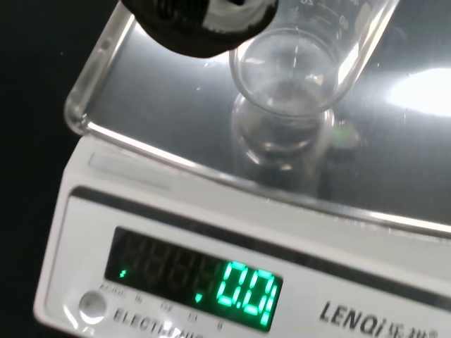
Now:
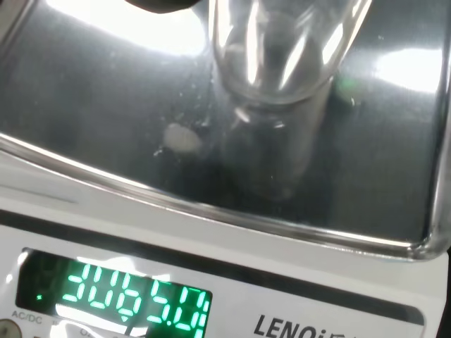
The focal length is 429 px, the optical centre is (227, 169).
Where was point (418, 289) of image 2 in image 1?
out of view
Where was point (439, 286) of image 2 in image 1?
out of view
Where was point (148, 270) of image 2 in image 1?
[225, 253]
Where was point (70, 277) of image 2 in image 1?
[153, 256]
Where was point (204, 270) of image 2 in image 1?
[276, 256]
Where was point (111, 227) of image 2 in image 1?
[195, 213]
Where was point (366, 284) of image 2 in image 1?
[426, 279]
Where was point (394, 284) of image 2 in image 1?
out of view
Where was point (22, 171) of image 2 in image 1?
[120, 159]
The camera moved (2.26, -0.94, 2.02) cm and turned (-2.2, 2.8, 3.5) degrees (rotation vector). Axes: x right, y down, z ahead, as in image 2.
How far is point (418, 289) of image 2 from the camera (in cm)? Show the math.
Same point in image 1: out of view, so can't triangulate
Estimated depth ≈ 15.7 cm
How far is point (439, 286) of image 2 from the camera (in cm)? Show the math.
Same point in image 1: out of view, so can't triangulate
Estimated depth ≈ 15.6 cm
